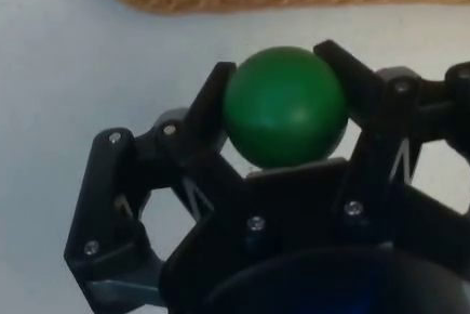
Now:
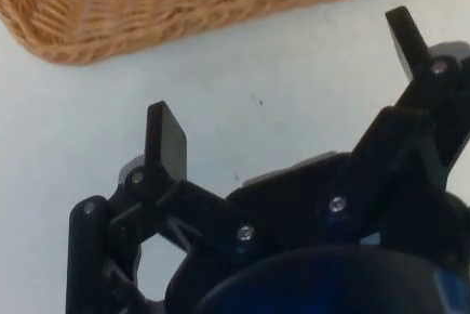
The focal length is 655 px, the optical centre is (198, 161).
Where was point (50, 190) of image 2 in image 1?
[34, 140]
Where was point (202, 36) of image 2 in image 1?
[268, 8]
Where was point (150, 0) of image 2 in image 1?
out of view
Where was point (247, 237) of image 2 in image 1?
moved
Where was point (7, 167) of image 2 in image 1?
out of view
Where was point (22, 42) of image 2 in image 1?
out of view
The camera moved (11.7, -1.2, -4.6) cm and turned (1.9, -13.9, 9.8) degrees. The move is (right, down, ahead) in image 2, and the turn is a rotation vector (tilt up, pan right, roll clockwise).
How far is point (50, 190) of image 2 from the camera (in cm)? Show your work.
In image 1: (34, 140)
Lens distortion: small
Without the rotation = (34, 140) rotated by (-1.9, 13.9, -9.8) degrees = (196, 176)
Parallax in x = 196 − 50 = 146 px
Pixels from centre = 196 − 198 = -2 px
Depth = (focal length × move right − pixels from centre × move ahead) / parallax = (655 × 11.7 − (-2) × (-4.6)) / 146 = (7663.5 − 9.2) / 146 = 7654.3 / 146 = 52.4 cm
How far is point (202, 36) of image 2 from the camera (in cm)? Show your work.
In image 1: (268, 8)
Lens distortion: small
Without the rotation = (268, 8) rotated by (-1.9, 13.9, -9.8) degrees = (407, -1)
Parallax in x = 407 − 202 = 205 px
Pixels from centre = 407 − 198 = 209 px
Depth = (focal length × move right − pixels from centre × move ahead) / parallax = (655 × 11.7 − 209 × (-4.6)) / 205 = (7663.5 − (-961.4)) / 205 = 8624.9 / 205 = 42.1 cm
